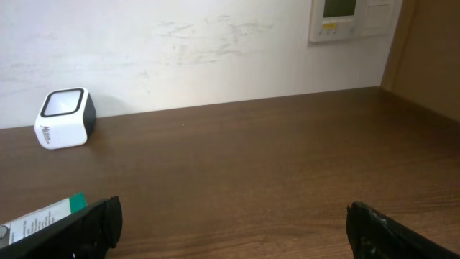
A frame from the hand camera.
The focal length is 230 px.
Input: Which direction, up or down in its own view, must the hand go to point right at the pale green packet? Tell me briefly.
Output: Should be down.
Input: Would a 13 inches advance of the TCP along its approach vector fall short of the pale green packet? Reply YES or NO.
Output: NO
Input: How far laterally do the gripper fingers have to travel to be aligned with the pale green packet (inches)? Roughly is fine. Tell me briefly.
Output: Best guess: 10 inches left.
